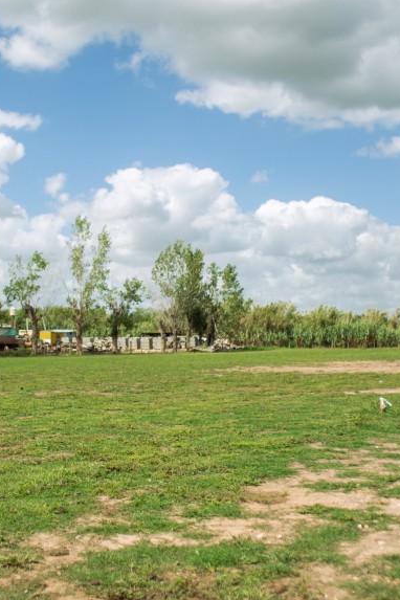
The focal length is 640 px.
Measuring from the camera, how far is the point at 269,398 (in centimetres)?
1796

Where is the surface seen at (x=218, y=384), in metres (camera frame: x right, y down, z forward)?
(0.64, 3.09, 23.14)

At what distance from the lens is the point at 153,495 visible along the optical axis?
695cm

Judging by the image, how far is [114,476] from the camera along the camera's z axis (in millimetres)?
7912

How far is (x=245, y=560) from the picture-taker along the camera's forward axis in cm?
500

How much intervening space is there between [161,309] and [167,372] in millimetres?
45545

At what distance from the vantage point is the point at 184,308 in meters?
77.3

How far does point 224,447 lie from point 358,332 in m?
72.5

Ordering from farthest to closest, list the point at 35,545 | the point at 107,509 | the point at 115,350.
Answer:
the point at 115,350
the point at 107,509
the point at 35,545

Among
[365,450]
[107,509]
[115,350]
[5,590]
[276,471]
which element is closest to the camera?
[5,590]

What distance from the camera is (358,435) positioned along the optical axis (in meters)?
11.4

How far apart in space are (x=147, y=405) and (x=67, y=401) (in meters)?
2.42

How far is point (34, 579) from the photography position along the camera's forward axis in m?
4.52

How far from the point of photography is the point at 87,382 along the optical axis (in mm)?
24270

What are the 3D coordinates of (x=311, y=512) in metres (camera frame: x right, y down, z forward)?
(1.09, 2.09, 6.36)

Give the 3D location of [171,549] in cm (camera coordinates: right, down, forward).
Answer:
(-24, 205, 525)

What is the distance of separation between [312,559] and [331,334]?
7786 cm

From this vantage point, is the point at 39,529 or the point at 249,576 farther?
the point at 39,529

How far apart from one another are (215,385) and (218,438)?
38.3 feet

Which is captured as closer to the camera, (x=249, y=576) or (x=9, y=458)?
(x=249, y=576)

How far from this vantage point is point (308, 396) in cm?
1836

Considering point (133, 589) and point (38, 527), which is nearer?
point (133, 589)

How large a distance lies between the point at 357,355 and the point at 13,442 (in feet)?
142
